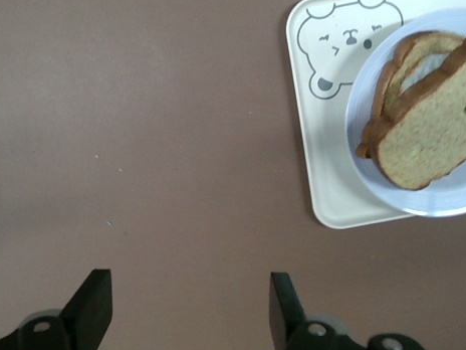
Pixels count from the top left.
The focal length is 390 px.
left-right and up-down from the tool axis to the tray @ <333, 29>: right 14.0 centimetres; up 17.6 centimetres
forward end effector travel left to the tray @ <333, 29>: 27.7 centimetres
